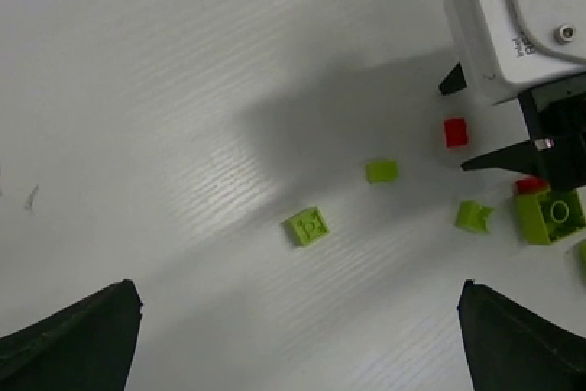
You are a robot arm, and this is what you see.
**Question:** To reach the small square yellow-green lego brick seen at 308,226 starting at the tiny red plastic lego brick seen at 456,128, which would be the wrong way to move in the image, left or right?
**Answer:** Right

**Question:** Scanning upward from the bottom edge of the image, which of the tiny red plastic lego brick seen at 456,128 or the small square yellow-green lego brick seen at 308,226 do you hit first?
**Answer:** The small square yellow-green lego brick

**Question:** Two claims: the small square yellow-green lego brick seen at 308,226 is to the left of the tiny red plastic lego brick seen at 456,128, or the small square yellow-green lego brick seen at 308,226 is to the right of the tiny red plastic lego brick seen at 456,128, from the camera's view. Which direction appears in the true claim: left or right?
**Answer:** Left

